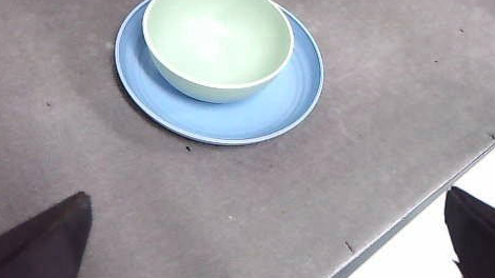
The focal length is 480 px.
1. Which is nearer to the fingertips of the gripper, the bowl @ (218,39) or the plate @ (254,119)?
the plate
